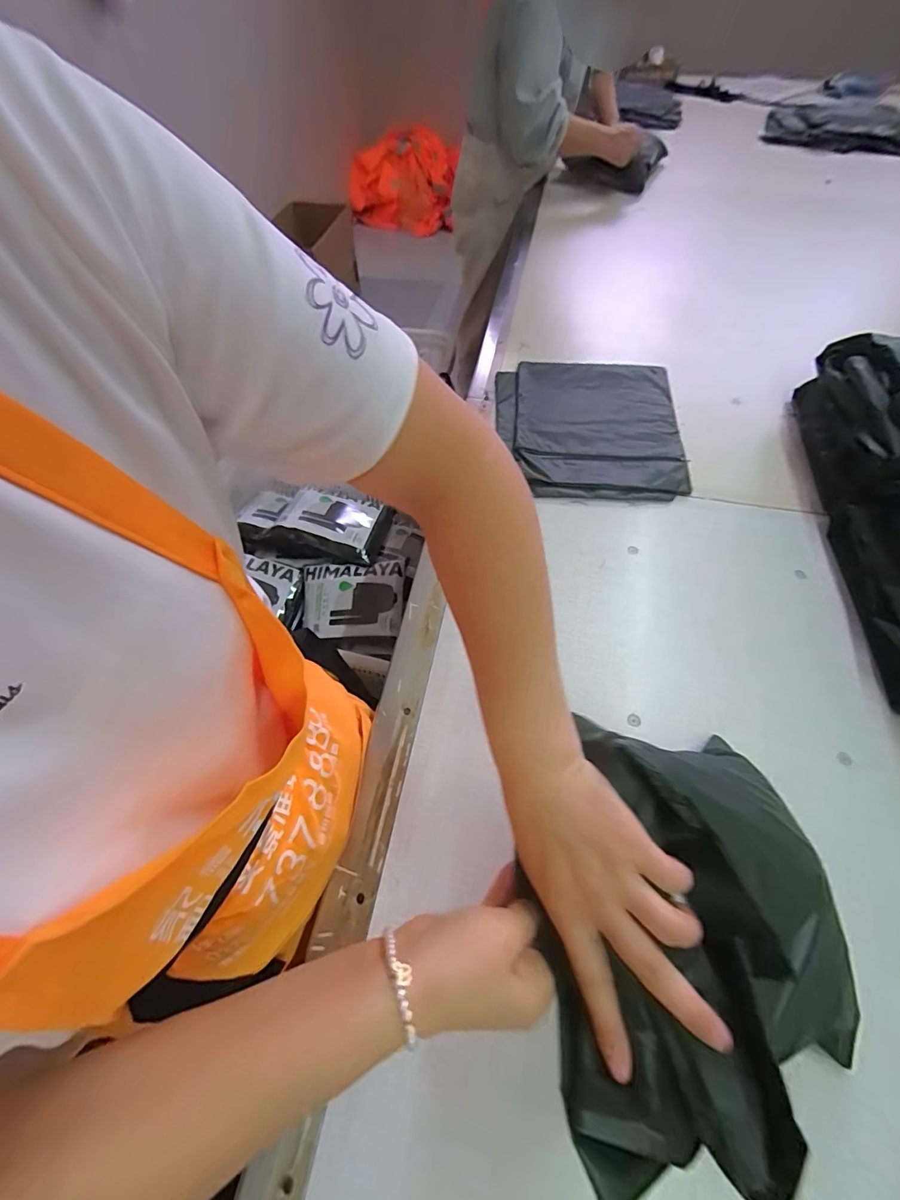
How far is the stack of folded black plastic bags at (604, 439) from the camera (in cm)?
77.5
